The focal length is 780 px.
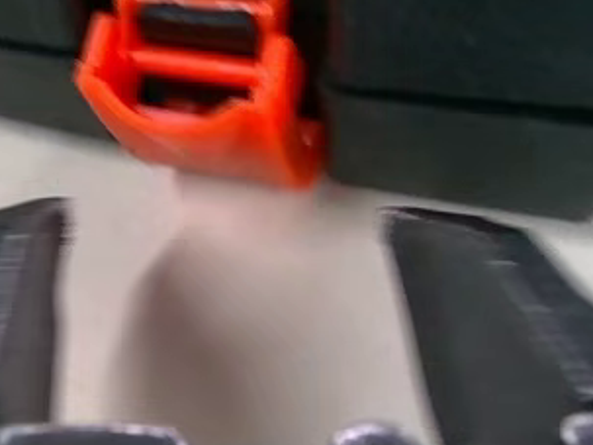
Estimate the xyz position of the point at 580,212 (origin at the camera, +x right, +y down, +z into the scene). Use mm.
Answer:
(39, -2, 115)

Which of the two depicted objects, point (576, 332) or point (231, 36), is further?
point (231, 36)

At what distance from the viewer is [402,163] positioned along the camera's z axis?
114 millimetres

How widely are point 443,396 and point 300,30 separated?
0.168 feet

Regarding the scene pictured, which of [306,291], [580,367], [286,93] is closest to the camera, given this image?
[580,367]

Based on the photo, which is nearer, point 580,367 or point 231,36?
point 580,367

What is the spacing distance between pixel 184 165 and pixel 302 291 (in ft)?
0.09

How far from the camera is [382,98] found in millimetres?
102

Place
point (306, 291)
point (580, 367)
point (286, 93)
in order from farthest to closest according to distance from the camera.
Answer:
point (306, 291) → point (286, 93) → point (580, 367)

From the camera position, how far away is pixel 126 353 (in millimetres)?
118

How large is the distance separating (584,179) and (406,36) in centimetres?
3.3

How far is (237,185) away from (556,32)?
0.06 m

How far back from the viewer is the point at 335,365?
115 mm

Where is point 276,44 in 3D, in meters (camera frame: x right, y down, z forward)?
(-0.003, -0.023, 0.099)

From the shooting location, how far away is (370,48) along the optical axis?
9.6cm

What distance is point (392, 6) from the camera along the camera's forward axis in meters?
0.09

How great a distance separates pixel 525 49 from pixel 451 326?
33 millimetres

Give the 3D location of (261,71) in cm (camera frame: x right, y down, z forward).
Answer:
(-0.5, -2.0, 10.0)

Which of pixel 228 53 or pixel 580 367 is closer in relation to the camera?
pixel 580 367

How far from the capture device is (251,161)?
0.11m

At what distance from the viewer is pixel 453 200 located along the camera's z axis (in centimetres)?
11.9

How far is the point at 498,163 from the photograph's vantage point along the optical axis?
0.11m
